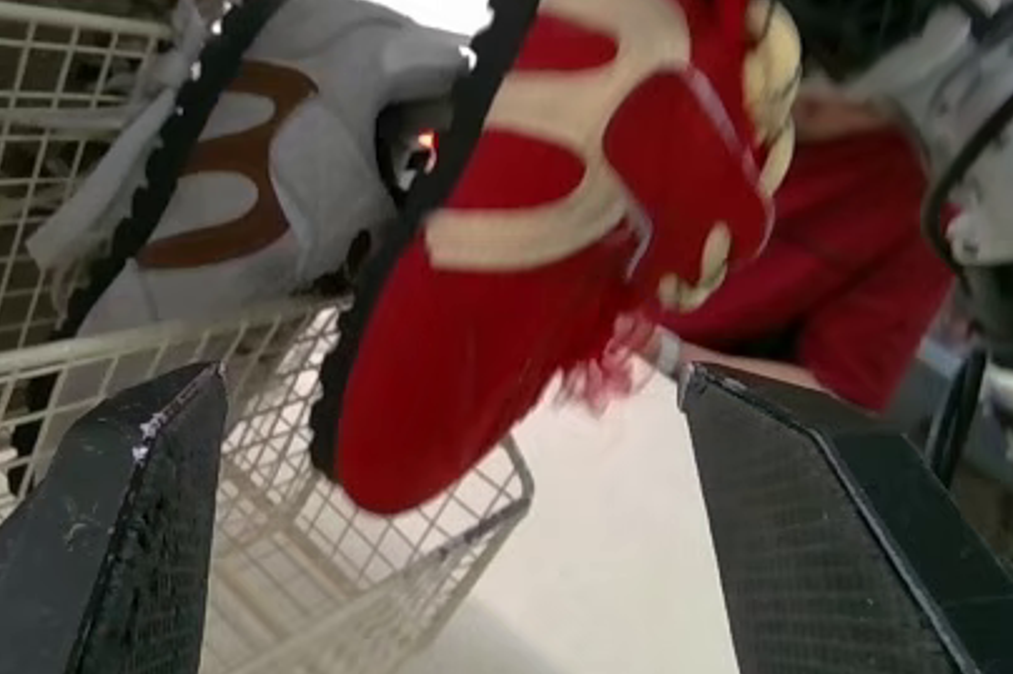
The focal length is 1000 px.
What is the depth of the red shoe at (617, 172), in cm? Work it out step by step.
Actual span ≈ 7.2 cm
Opposite edges: (454, 97), (763, 240)
Span in the image = √((763 - 454)² + (240 - 97)²) = 340 px
Distance = focal length × actual span / span in the image = 1000 × 7.2 / 340 = 21.2 cm
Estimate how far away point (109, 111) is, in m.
0.255
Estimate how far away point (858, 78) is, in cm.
25.4
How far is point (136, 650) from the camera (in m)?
0.069
